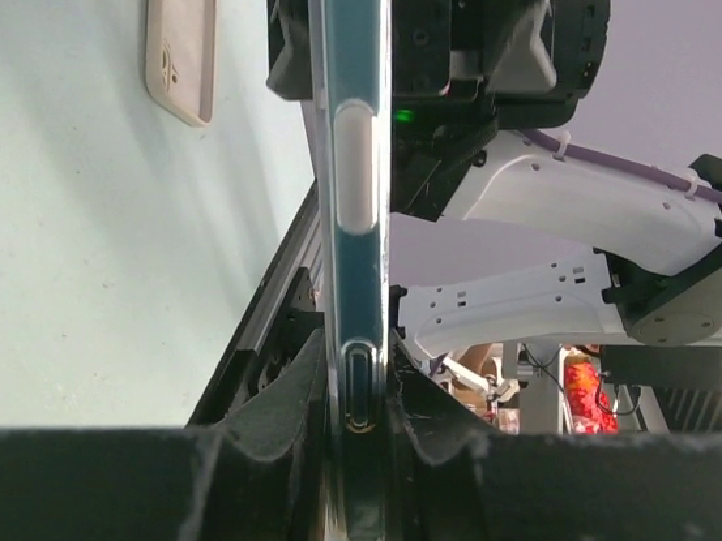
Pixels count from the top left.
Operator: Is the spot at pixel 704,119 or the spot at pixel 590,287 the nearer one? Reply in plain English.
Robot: Out of the spot at pixel 704,119 and the spot at pixel 590,287, closest to the camera is the spot at pixel 590,287.
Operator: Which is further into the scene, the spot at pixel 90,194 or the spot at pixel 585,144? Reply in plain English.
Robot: Between the spot at pixel 90,194 and the spot at pixel 585,144, the more distant from the lens is the spot at pixel 585,144.
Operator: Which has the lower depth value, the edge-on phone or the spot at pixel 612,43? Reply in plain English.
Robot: Of the edge-on phone and the spot at pixel 612,43, nearest the camera position is the edge-on phone.
